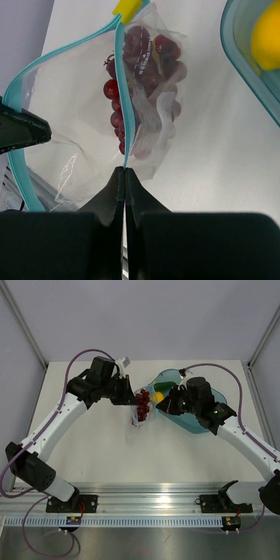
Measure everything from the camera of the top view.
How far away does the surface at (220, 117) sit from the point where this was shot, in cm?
about 35.4 centimeters
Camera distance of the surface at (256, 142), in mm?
about 323 millimeters
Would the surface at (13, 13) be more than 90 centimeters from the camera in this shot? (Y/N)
N
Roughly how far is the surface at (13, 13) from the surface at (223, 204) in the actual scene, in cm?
about 71.2 centimeters
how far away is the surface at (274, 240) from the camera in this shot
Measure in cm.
about 3.3 centimeters
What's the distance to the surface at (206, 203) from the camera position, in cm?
about 35.6 centimeters
